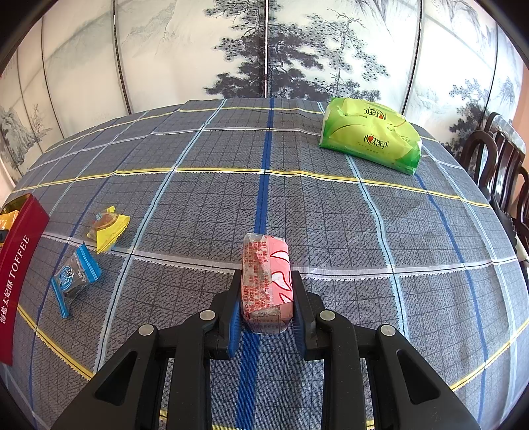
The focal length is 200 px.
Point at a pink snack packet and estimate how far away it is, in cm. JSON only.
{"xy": [266, 281], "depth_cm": 9.7}
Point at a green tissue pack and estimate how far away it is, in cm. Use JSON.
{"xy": [370, 139], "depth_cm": 20.2}
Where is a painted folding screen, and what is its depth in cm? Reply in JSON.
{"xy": [264, 49], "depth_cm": 39.4}
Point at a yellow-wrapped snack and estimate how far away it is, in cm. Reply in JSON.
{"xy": [107, 228], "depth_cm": 12.9}
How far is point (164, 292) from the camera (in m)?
0.121
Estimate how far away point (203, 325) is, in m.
0.071
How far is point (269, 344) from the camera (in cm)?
10.2
